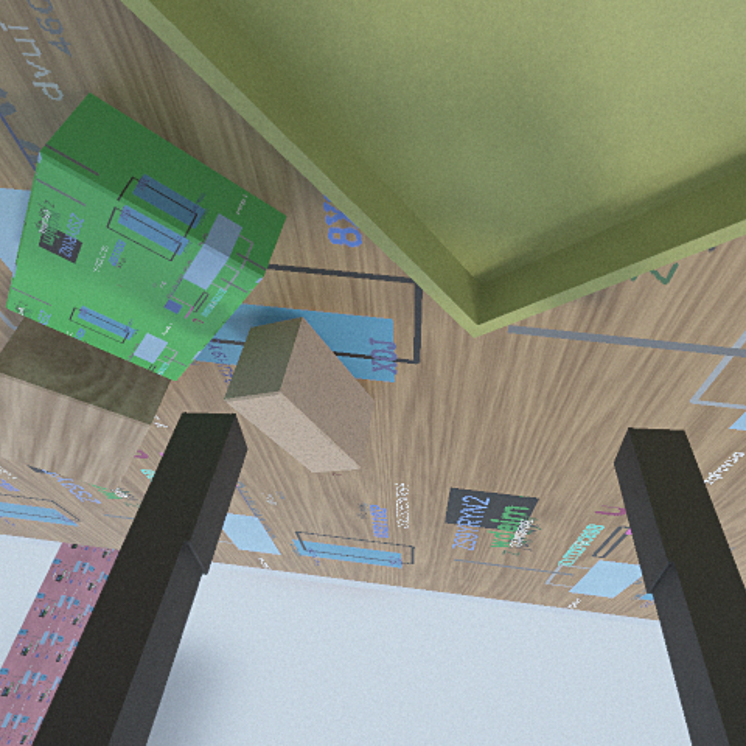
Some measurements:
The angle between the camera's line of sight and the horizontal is 33°.
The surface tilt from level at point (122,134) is 90°.
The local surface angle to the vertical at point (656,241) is 0°.
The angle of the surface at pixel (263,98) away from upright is 0°.
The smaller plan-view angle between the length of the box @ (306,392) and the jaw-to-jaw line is 67°.
